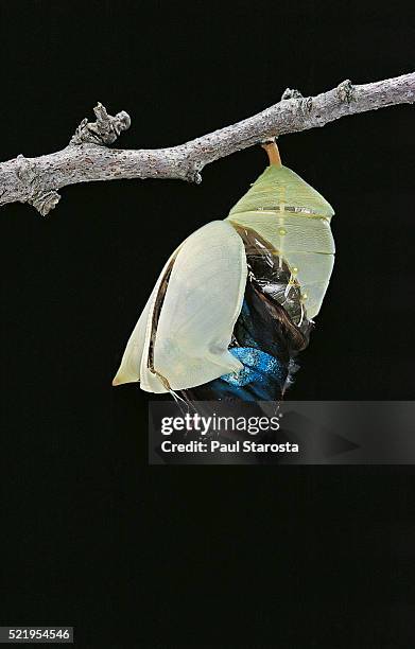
[request] Tell me the distance from the camera to the pupa shell @ 190,314.
[reply] About 0.163 m
